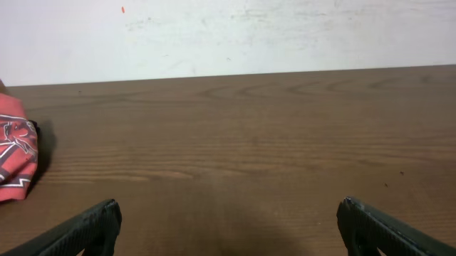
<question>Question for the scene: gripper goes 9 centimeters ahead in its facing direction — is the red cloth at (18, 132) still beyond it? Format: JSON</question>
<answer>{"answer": true}</answer>
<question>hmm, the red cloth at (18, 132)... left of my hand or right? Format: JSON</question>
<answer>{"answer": "left"}</answer>
